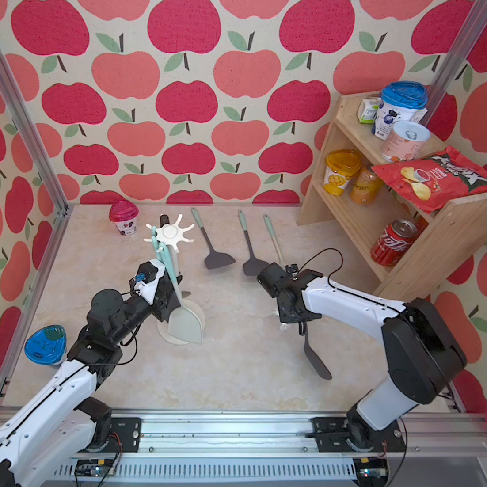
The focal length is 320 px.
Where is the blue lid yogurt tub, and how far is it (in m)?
(399, 101), 0.706 m
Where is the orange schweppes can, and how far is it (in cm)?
(365, 187), 88.4 cm
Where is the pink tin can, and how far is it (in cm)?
(404, 141), 68.1 cm
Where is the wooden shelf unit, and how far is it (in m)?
(344, 193), 0.963 m
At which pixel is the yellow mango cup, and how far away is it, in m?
(342, 164), 0.909 m
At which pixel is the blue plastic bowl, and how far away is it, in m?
(46, 345), 0.792 m
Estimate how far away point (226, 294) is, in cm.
100.2
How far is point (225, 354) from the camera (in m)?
0.886
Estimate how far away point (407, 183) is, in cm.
64.6
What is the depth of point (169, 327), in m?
0.802
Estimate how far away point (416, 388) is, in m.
0.466
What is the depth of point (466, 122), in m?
0.843
